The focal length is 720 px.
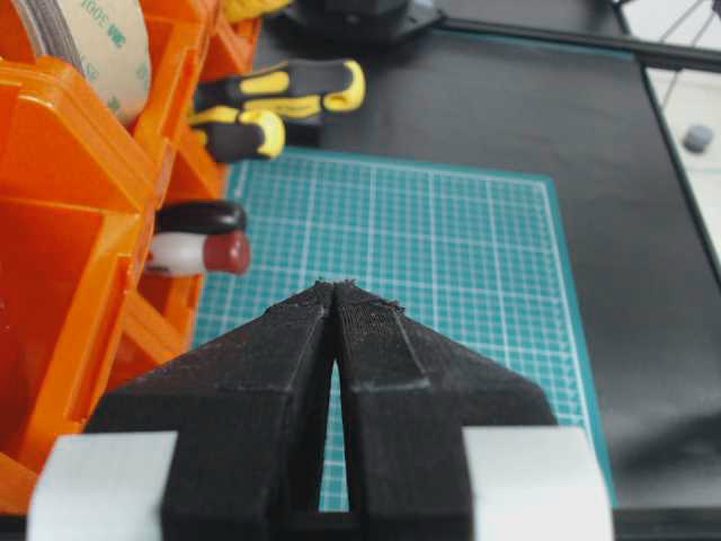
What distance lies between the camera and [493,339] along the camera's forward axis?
0.498 m

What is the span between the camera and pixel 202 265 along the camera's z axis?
1.009ft

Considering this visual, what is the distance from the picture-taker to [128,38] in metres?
0.212

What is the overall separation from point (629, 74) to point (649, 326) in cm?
33.4

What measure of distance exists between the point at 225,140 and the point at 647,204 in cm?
41.2

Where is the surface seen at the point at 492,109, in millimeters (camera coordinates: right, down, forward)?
(137, -147, 674)

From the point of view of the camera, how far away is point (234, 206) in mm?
319

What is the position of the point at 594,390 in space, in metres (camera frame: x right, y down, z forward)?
(0.166, 0.084, 0.481)

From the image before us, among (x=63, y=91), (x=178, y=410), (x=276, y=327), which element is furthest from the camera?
(x=63, y=91)

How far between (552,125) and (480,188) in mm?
128

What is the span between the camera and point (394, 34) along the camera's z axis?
2.314 ft

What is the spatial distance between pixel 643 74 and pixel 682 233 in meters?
0.233

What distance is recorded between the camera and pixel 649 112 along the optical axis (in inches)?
27.74

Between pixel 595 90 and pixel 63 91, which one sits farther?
pixel 595 90

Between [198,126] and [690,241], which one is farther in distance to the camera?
[690,241]

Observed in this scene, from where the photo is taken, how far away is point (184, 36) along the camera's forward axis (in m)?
0.272

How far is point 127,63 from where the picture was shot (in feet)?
0.706

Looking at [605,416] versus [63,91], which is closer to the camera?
[63,91]

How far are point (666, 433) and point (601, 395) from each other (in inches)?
1.85

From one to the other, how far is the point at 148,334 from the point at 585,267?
1.259ft

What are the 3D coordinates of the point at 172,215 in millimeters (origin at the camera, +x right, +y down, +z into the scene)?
(-78, -22, 319)

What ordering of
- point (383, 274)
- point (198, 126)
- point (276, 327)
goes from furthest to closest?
point (383, 274) > point (198, 126) > point (276, 327)

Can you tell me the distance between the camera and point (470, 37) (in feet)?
2.464
